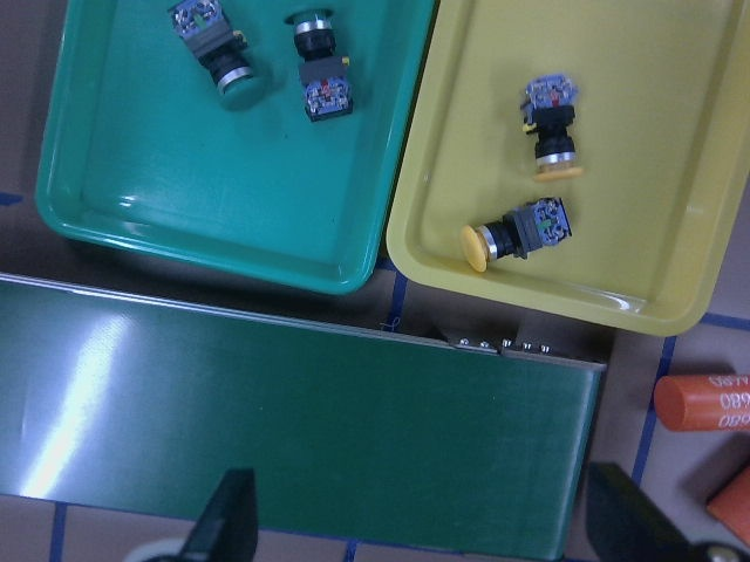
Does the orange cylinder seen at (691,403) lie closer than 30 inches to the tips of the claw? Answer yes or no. Yes.
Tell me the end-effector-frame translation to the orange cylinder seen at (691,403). Right: 9.3 inches / down: 2.7 inches / forward: 10.4 inches.
